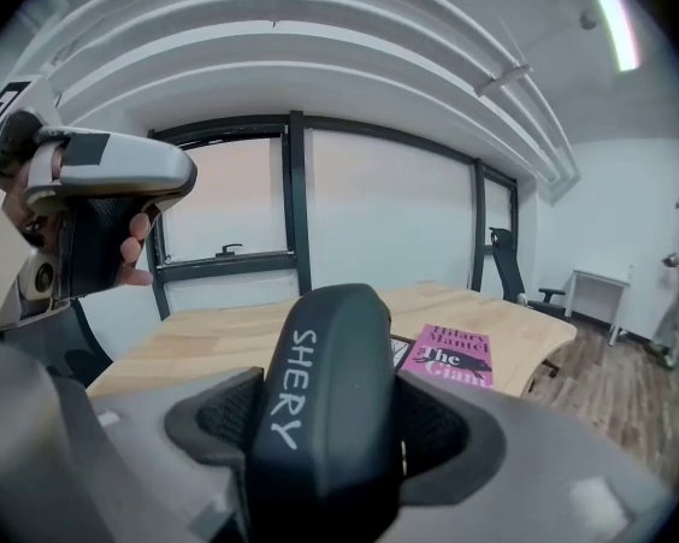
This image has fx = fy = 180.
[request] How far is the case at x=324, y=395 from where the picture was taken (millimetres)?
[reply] Around 56 millimetres.
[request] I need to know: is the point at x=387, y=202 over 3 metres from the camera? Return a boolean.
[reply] False
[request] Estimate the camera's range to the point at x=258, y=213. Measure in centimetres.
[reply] Around 101.6 centimetres.
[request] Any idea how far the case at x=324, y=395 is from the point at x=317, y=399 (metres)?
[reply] Around 0.003 metres.
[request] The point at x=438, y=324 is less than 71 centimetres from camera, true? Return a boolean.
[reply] True
